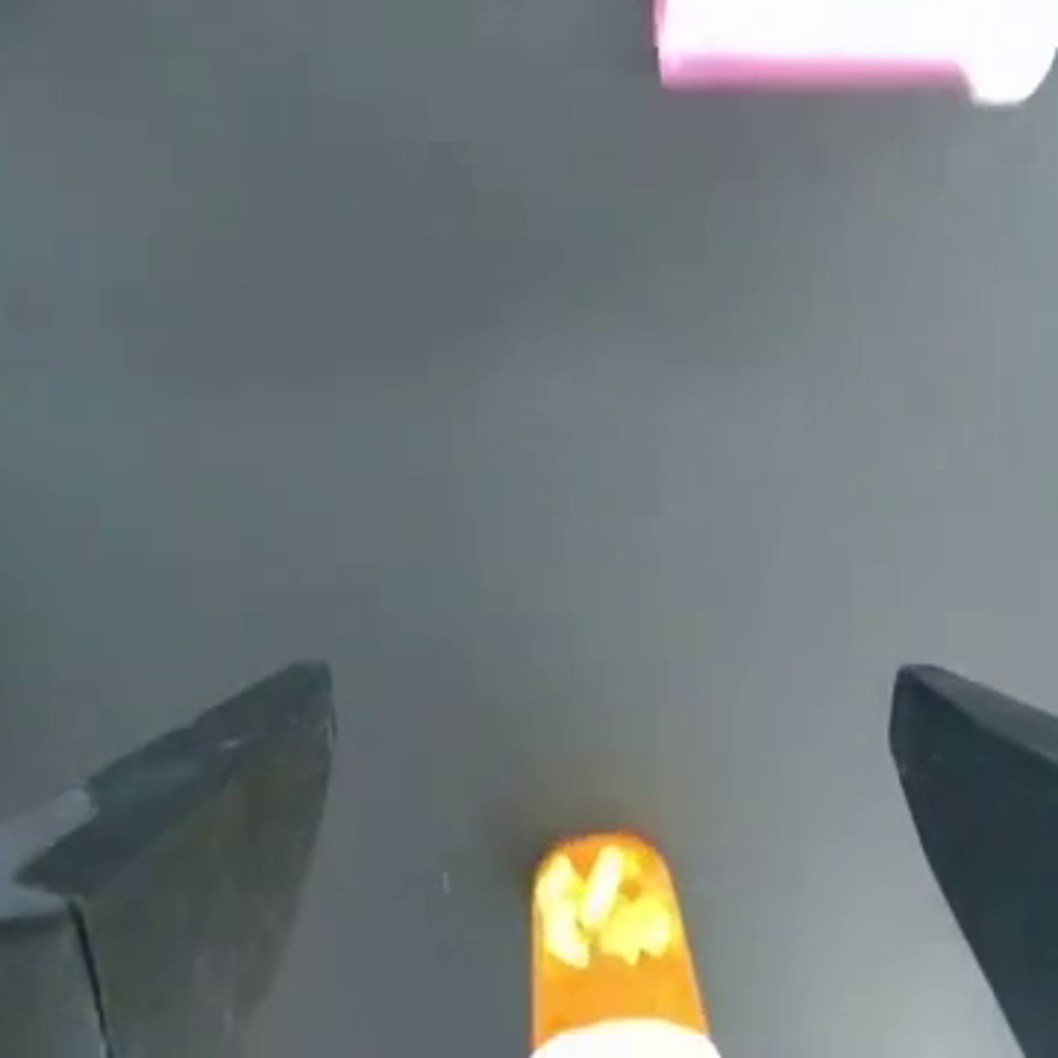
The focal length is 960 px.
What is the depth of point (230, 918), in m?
0.079
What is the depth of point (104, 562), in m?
0.218
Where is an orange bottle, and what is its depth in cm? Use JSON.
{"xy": [612, 938], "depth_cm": 23.0}
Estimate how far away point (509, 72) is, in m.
0.173
